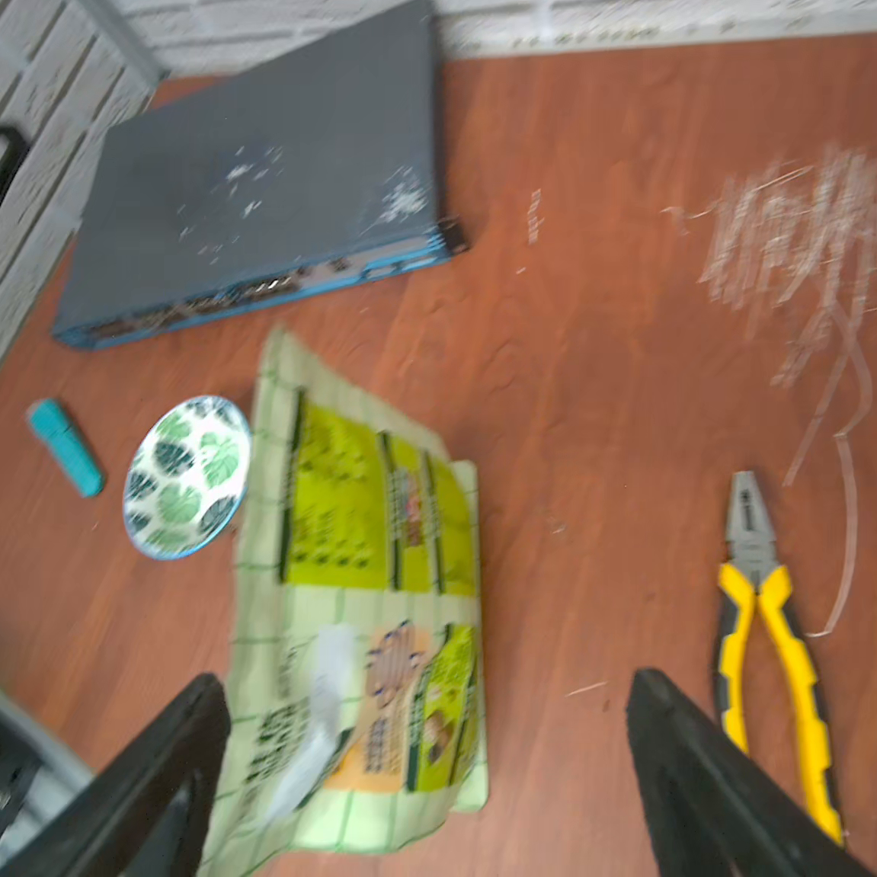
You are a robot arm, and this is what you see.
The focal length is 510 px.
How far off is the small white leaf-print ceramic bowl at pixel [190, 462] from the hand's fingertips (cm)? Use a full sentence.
The distance from the fingertips to the small white leaf-print ceramic bowl at pixel [190, 462] is 42.4 cm.
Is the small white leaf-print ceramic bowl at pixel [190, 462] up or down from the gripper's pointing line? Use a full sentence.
In the gripper's frame, pointing straight at the small white leaf-print ceramic bowl at pixel [190, 462] requires the gripper to move down.
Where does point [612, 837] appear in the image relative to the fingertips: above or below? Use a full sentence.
In the image, point [612, 837] is below the fingertips.
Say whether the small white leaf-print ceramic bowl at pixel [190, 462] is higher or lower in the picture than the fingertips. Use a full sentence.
In the picture, the small white leaf-print ceramic bowl at pixel [190, 462] appears higher than the fingertips.
